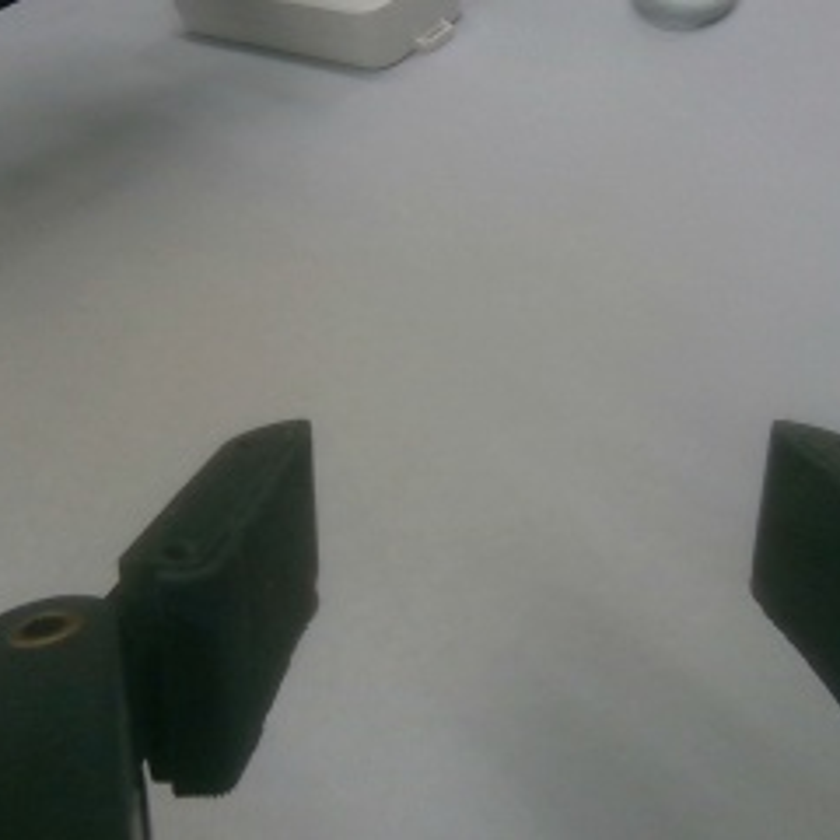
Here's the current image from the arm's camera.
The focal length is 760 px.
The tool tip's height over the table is 0.08 m.
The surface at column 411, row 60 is 0.00 m above the table.
